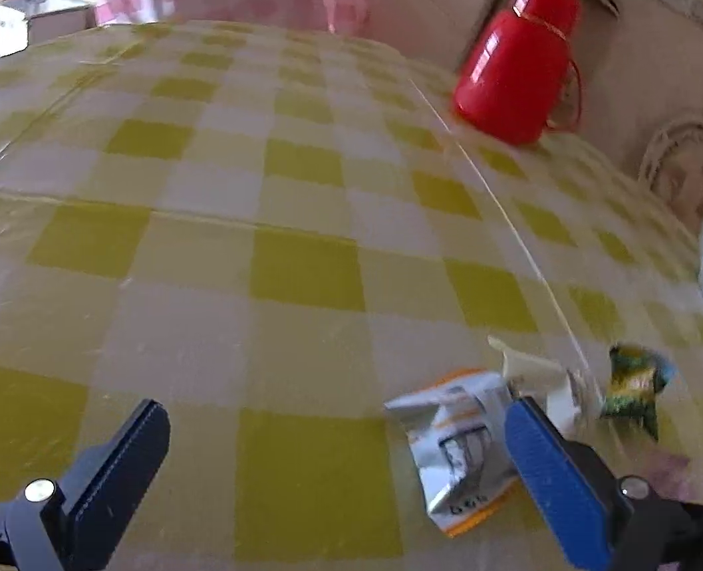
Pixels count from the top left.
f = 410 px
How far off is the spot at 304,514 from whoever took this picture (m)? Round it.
0.12 m
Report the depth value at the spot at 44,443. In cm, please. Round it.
11 cm
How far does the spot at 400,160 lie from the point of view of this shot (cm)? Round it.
34 cm
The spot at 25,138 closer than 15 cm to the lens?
Nope
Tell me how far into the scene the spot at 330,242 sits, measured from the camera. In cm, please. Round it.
23 cm
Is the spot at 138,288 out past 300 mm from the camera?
Nope
